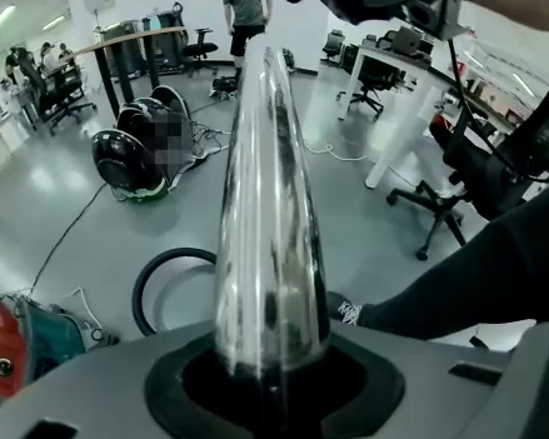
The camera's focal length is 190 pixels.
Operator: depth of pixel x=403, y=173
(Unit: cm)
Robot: Roughly 134.6 cm from the viewpoint.
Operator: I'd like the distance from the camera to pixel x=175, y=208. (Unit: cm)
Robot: Roughly 89.6 cm from the viewpoint.
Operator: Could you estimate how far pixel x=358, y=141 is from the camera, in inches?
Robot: Around 61.0 in.
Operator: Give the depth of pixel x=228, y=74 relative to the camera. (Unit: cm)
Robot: Pixel x=228, y=74 sits about 247.5 cm away.
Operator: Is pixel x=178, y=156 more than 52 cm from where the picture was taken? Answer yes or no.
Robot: yes
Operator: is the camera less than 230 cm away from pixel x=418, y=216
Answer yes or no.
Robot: yes
